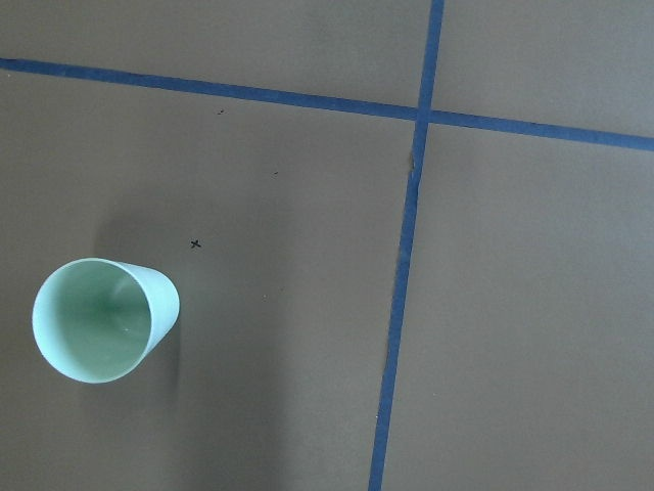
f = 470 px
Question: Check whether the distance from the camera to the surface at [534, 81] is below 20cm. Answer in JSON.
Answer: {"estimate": false}

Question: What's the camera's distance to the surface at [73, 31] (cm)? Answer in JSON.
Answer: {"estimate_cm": 37.6}

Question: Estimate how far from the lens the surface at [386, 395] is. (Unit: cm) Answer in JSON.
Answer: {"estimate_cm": 37.6}

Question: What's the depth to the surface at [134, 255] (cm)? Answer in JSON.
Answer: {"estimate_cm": 37.6}

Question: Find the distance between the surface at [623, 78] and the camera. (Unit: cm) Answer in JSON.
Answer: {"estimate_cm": 37.5}

